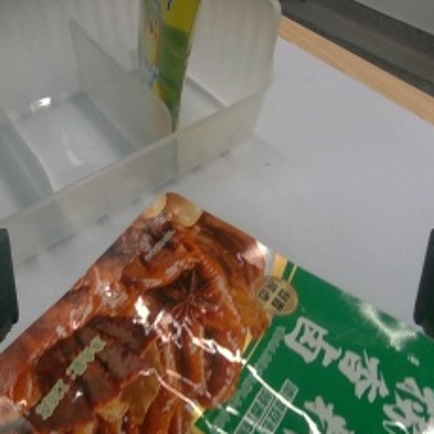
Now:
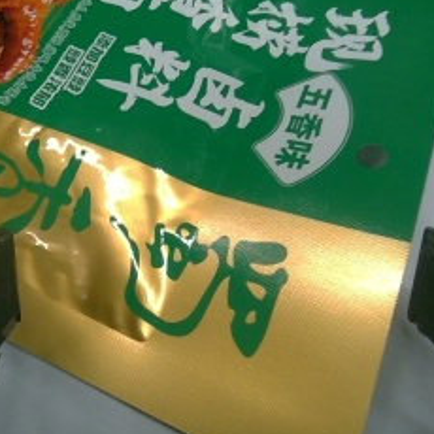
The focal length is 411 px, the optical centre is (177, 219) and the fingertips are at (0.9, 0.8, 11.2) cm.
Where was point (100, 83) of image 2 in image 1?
out of view
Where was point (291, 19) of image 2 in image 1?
[431, 407]
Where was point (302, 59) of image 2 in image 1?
out of view
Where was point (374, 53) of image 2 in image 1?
out of view
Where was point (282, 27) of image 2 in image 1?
[423, 412]
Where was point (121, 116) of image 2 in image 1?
out of view
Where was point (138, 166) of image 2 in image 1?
out of view
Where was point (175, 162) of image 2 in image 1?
out of view
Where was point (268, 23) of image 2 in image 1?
[413, 405]
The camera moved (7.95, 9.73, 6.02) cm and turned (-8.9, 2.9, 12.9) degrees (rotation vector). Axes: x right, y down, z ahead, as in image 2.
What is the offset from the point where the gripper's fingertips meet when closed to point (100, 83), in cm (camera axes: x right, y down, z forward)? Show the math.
Same point in image 1: out of view, so can't triangulate
Estimated depth ≈ 13.2 cm
Right of the camera = (x − centre x) × depth ÷ focal length = (100 − 177) × 13.2 ÷ 411 = -2.5 cm
Down from the camera = (y − centre y) × depth ÷ focal length = (83 − 219) × 13.2 ÷ 411 = -4.4 cm
Offset = (right, down, depth) − fingertips = (-2.5, -4.4, 13.2) − (0.9, 0.8, 11.2) = (-3.4, -5.2, 2.0) cm
Between the fingers? no
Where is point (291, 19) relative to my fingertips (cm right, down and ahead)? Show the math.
Same point in image 1: (431, 407)
Lens distortion: small
Corrected for the turn = (431, 407) rotated by (8.9, -2.9, -12.9) degrees = (418, 277)
Disparity in y = 277 − 19 = 258 px
Pixels from centre = 277 − 219 = 58 px
Depth = (focal length × move down − pixels from centre × move ahead) ÷ disparity = (411 × 9.73 − 58 × 6.02) ÷ 258 = (3999.03 − 349.16) ÷ 258 = 3649.87 ÷ 258 = 14.1 cm
Right of the camera = (x − centre x) × depth ÷ focal length = (291 − 177) × 14.1 ÷ 411 = 3.9 cm
Down from the camera = (y − centre y) × depth ÷ focal length = (19 − 219) × 14.1 ÷ 411 = -6.9 cm
Offset = (right, down, depth) − fingertips = (3.9, -6.9, 14.1) − (0.9, 0.8, 11.2) = (3.0, -7.7, 2.9) cm
Between the fingers? no
